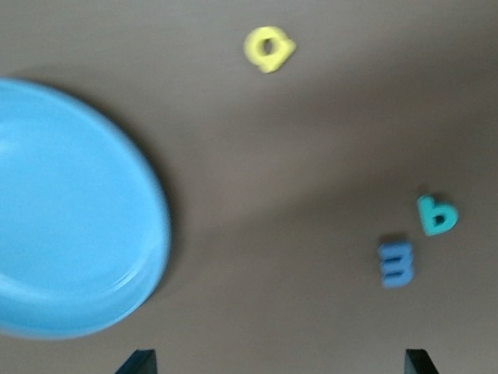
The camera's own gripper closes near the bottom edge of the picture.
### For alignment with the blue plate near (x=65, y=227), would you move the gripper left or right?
Left.

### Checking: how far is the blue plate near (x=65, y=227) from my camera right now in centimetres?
31.6 cm.

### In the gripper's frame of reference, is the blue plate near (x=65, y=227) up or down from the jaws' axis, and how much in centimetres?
2.8 cm up.

